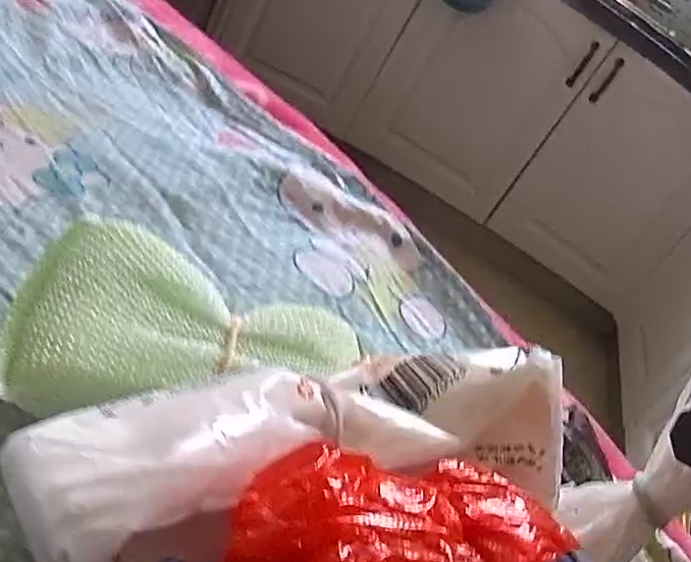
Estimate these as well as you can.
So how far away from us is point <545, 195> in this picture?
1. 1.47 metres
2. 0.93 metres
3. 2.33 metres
1. 1.47 metres
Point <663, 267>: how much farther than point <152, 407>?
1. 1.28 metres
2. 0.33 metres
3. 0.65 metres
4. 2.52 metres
1. 1.28 metres
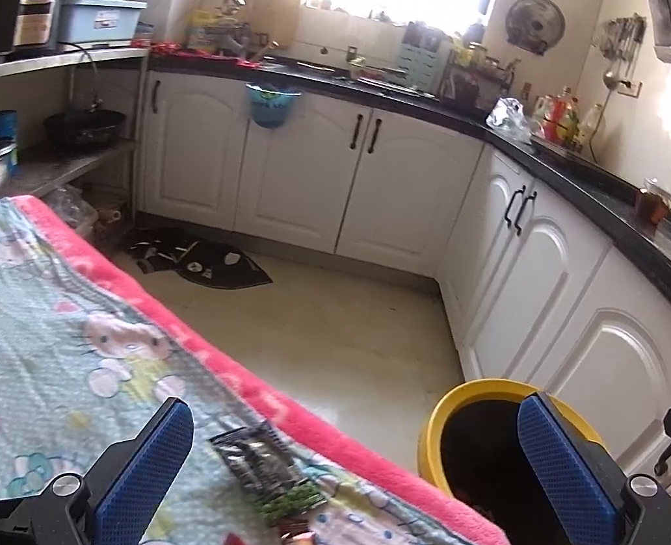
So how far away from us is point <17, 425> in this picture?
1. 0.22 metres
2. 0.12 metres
1. 0.22 metres
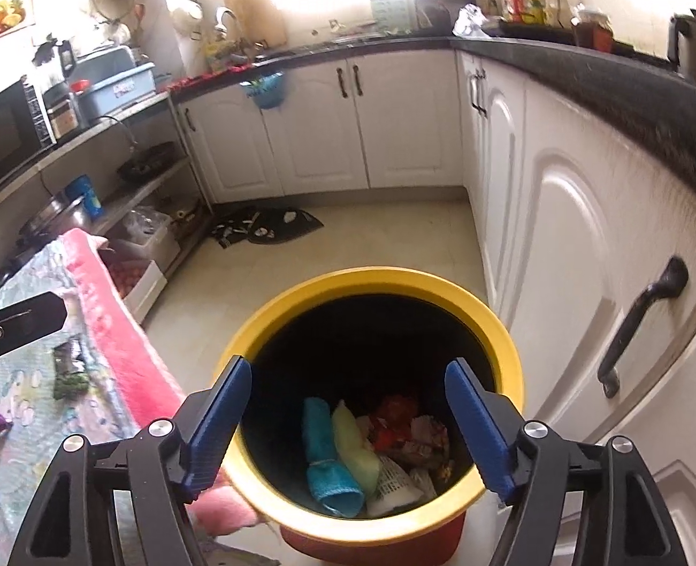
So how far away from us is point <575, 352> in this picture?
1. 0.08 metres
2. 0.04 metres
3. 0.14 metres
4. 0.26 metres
4. 0.26 metres
